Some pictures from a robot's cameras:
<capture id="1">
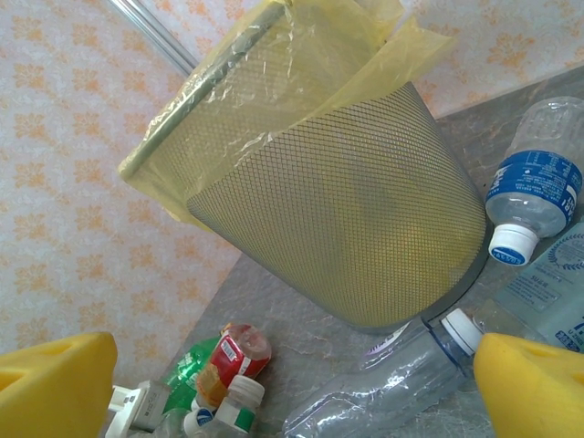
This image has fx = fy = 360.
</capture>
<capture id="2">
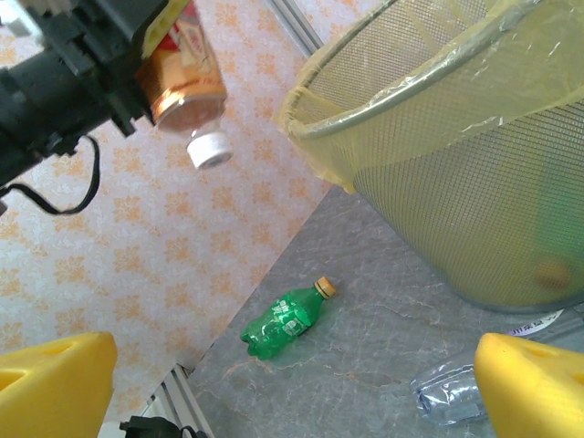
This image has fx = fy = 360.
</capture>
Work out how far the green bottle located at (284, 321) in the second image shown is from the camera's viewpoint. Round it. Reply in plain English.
The depth is 52 cm.

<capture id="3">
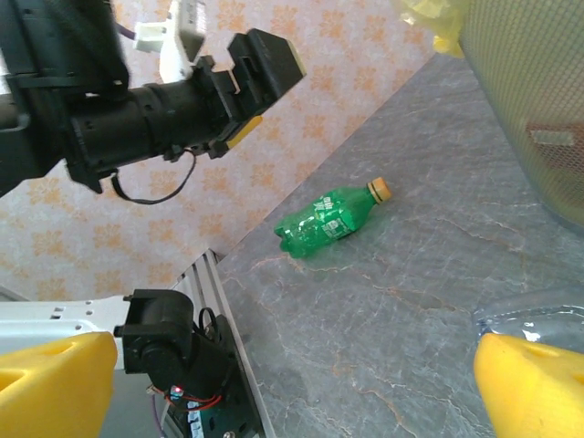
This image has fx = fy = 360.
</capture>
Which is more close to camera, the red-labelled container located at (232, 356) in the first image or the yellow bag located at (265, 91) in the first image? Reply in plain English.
the yellow bag

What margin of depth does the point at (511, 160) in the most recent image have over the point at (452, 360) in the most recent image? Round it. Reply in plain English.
It's 10 cm deeper.

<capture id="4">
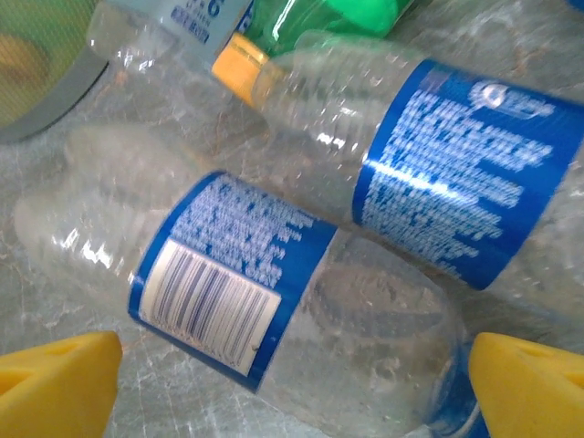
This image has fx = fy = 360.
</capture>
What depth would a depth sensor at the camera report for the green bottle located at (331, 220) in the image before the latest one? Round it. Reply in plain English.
45 cm.

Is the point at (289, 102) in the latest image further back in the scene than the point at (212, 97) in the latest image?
no

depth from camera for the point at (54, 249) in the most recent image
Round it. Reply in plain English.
Maybe 10 cm.

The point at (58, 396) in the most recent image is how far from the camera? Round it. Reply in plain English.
The point at (58, 396) in the most recent image sits about 7 cm away.

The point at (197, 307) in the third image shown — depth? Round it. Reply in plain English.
60 cm from the camera.

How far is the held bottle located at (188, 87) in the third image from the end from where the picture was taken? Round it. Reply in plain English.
About 24 cm.

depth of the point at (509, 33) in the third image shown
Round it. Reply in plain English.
Looks like 19 cm.

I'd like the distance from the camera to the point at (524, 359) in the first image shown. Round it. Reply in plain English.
Looks like 8 cm.

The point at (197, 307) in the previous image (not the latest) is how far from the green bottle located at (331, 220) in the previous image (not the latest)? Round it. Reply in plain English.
I get 30 cm.

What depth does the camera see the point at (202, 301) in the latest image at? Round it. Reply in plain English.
Its depth is about 9 cm.

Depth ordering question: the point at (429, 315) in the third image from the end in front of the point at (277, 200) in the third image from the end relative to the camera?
yes

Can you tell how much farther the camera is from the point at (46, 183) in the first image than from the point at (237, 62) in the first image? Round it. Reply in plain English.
About 46 cm.

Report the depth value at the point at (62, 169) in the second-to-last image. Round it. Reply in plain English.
It's 58 cm away.

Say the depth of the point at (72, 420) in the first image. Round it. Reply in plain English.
Approximately 8 cm.

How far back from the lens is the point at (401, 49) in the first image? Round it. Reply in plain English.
Approximately 22 cm.

